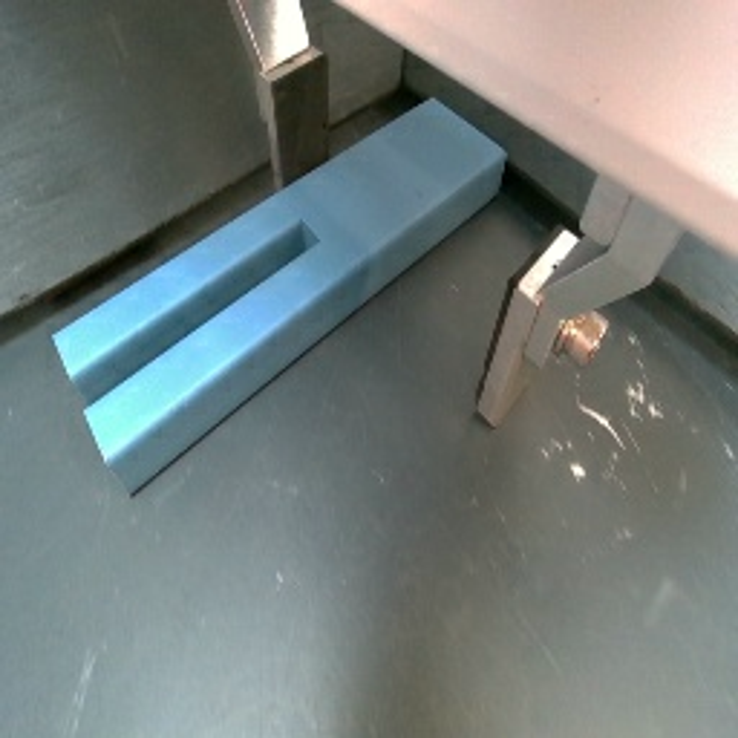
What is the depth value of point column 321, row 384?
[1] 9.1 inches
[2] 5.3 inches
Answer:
[2] 5.3 inches
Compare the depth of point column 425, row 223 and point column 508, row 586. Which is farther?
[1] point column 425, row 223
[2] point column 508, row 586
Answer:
[1] point column 425, row 223
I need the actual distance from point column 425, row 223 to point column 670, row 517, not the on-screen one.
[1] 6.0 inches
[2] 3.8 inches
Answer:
[2] 3.8 inches
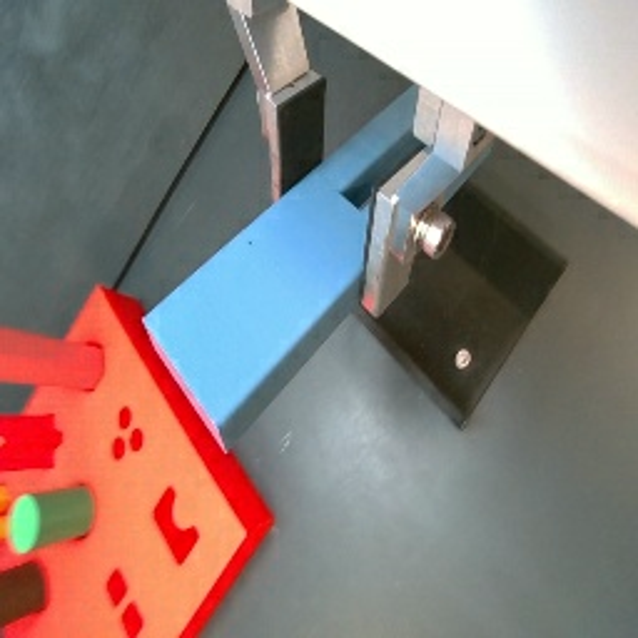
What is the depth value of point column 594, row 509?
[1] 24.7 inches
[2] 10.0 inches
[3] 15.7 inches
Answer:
[2] 10.0 inches
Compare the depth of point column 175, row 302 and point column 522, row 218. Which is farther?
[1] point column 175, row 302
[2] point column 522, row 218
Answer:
[2] point column 522, row 218
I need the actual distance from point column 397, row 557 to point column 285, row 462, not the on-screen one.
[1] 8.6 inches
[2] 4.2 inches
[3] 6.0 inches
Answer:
[2] 4.2 inches
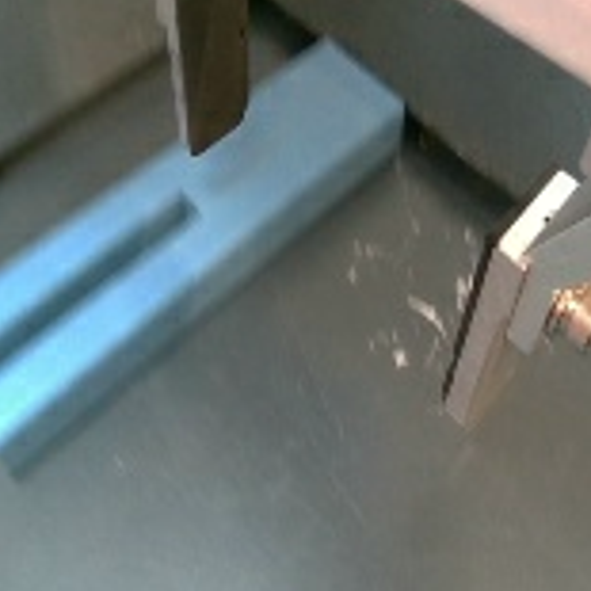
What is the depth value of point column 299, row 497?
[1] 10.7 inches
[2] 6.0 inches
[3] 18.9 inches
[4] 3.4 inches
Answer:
[2] 6.0 inches
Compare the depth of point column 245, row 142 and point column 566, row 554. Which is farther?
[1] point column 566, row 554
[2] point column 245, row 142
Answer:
[2] point column 245, row 142
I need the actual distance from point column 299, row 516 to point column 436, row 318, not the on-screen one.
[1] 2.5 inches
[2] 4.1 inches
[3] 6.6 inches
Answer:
[1] 2.5 inches
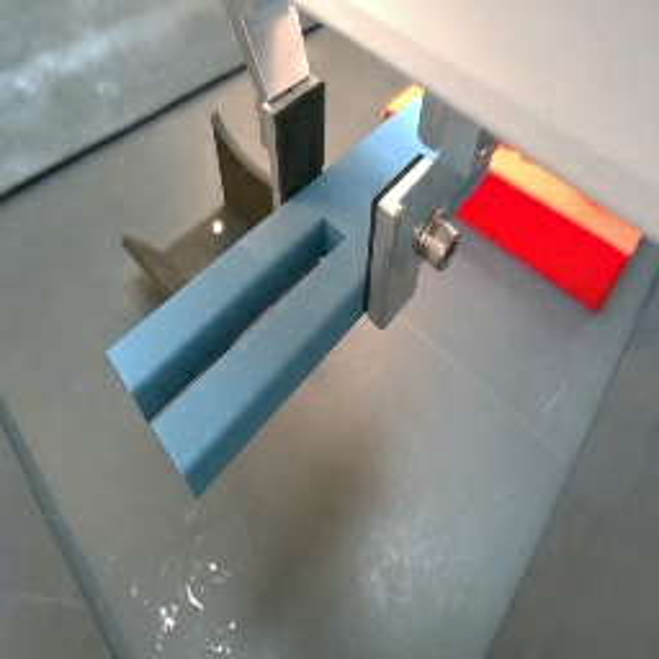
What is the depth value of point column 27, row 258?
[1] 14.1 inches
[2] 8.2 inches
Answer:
[1] 14.1 inches
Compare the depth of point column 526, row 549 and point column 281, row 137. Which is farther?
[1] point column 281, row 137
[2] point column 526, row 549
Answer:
[2] point column 526, row 549
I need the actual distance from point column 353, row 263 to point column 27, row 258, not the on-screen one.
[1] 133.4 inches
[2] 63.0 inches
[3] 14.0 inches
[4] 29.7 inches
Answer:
[3] 14.0 inches
